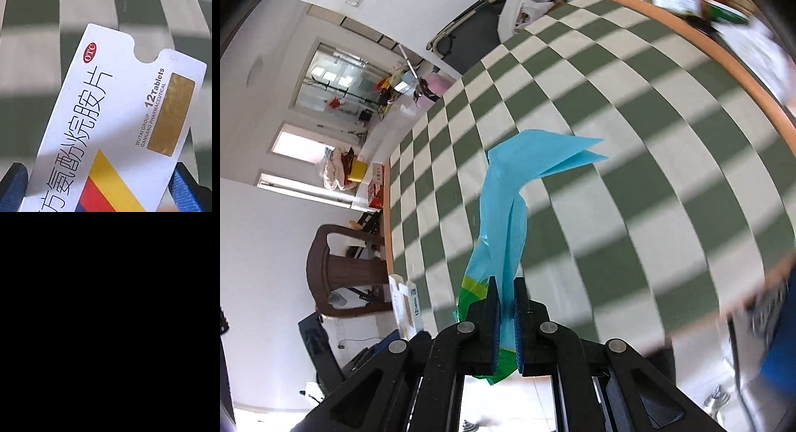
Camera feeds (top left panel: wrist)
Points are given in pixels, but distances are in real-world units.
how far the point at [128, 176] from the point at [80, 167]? Approx. 2.4 centimeters.
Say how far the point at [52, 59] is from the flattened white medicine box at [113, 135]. Approx. 19.4 centimeters.
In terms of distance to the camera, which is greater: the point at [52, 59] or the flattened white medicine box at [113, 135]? The point at [52, 59].
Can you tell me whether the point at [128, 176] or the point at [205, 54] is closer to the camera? The point at [128, 176].
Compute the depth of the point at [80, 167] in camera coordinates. Approx. 10.5 centimeters.
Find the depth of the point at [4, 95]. Approx. 24.5 centimeters.
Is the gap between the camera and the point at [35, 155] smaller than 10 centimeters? Nope.
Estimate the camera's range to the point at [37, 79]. Approx. 25.9 centimeters.
